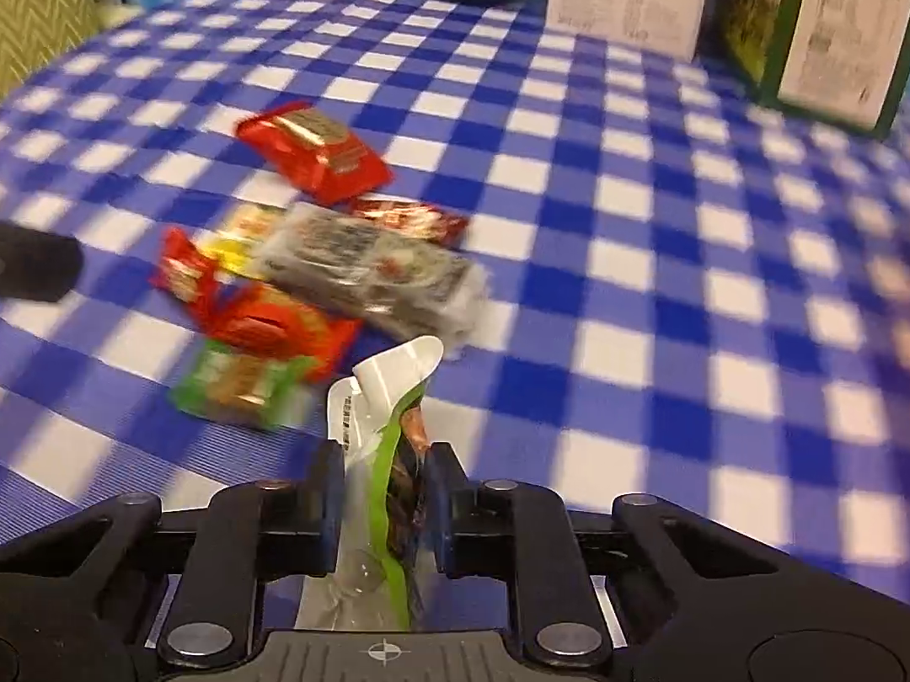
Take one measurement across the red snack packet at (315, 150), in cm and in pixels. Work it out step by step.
Real size ≈ 3.6 cm
Edges: (289, 181), (339, 122)
Apparent size = √((339 - 289)² + (181 - 122)²) = 77 px
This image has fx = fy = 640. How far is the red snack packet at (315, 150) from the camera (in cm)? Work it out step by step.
Depth = focal length · real size / apparent size = 640 · 3.6 / 77 = 29.9 cm
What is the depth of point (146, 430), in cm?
19.5
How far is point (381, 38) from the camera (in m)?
0.443
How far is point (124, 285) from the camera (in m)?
0.245
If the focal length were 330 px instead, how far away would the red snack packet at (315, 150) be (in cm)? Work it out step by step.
Depth = focal length · real size / apparent size = 330 · 3.6 / 77 = 15.4 cm
